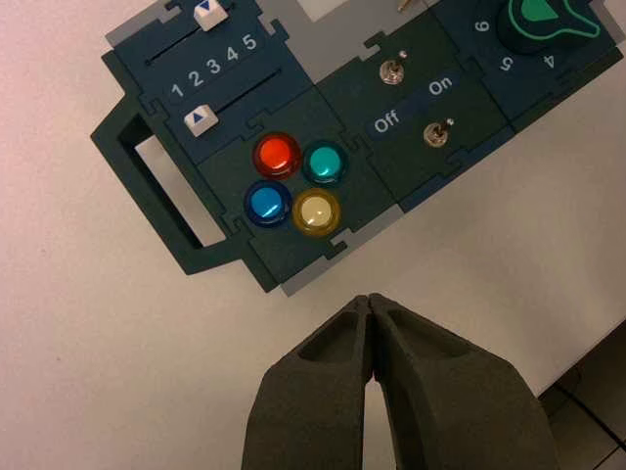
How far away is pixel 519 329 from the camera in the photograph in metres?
0.368

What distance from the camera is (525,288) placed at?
36.9cm

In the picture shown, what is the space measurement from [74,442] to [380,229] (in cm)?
32.3

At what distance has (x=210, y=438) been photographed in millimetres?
376

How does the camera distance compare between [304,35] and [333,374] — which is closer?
[333,374]

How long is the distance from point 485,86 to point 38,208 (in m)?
0.378

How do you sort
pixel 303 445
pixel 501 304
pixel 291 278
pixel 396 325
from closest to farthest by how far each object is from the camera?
pixel 303 445
pixel 396 325
pixel 291 278
pixel 501 304

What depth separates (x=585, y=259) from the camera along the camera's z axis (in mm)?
369

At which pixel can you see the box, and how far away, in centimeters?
(222,162), 29.4 centimeters

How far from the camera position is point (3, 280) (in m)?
0.380

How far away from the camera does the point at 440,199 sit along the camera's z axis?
0.370 meters

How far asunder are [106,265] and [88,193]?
0.213 feet

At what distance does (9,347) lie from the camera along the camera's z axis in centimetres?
37.9

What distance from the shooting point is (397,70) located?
291 millimetres

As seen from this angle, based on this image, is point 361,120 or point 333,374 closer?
point 333,374

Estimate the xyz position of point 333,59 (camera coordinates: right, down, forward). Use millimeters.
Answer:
(14, -122, 295)

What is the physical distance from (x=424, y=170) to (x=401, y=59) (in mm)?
80

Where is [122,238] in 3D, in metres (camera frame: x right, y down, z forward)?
(-0.164, 0.003, 0.378)
